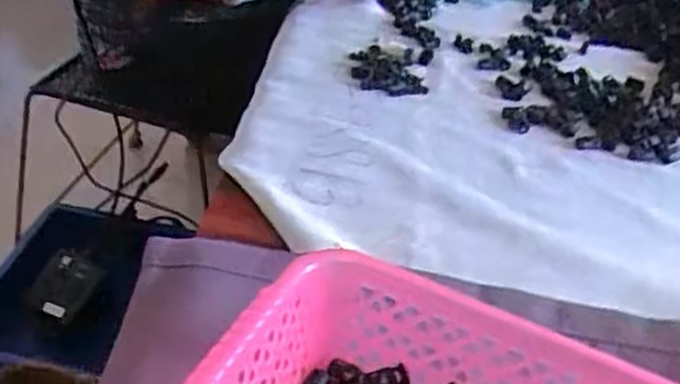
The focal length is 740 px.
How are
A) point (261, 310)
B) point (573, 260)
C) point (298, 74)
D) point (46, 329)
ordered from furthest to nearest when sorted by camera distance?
point (46, 329)
point (298, 74)
point (573, 260)
point (261, 310)

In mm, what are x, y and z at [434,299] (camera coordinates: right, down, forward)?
(53, 60, 424)

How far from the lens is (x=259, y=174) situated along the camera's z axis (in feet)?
2.00

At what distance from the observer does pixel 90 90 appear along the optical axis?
100.7 centimetres

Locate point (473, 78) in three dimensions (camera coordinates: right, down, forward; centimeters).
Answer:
(13.9, -11.9, 77.1)

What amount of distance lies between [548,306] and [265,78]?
355 millimetres

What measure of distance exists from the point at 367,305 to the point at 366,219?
0.16m

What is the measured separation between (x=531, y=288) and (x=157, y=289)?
0.26 metres

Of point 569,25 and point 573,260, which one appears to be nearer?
point 573,260

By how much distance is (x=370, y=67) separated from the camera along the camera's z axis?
2.506 ft

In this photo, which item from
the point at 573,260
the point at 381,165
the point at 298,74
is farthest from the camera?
the point at 298,74

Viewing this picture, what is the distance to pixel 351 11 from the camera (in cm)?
86.3

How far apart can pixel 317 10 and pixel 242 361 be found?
57.5 cm

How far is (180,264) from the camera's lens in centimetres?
51.7

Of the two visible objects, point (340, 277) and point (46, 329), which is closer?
point (340, 277)

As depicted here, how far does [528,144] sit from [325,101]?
0.19m

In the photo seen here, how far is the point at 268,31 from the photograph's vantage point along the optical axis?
3.023 feet

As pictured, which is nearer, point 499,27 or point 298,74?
point 298,74

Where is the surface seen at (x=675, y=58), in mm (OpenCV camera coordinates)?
(368, -148, 826)

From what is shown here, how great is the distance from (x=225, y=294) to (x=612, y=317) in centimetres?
26.2

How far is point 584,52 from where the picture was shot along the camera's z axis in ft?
2.76

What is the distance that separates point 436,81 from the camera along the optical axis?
2.499 ft

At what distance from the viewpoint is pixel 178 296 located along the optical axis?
0.51 meters
